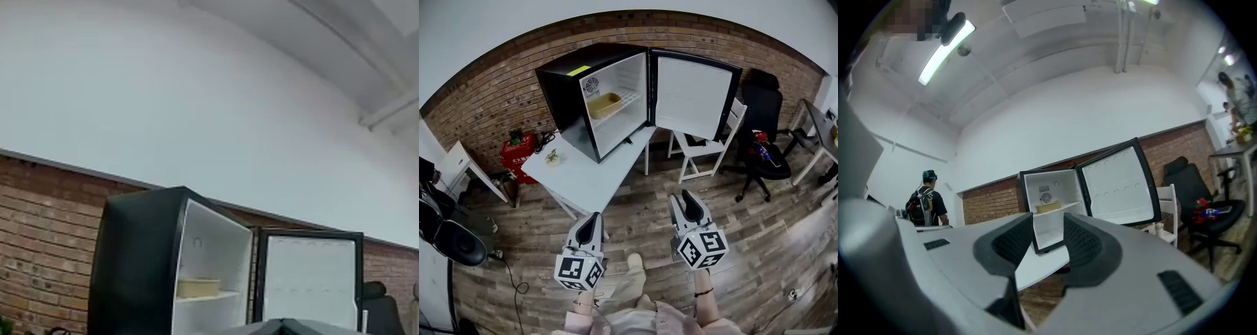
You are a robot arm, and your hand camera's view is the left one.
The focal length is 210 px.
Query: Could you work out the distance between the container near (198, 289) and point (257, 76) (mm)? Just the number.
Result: 1640
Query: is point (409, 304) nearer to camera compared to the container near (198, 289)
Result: no
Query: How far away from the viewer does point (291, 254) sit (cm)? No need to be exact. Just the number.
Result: 66
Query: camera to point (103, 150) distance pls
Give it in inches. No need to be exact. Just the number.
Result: 45
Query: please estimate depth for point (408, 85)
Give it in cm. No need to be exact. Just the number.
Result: 172
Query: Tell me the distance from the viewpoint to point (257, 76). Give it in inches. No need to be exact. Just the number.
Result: 66
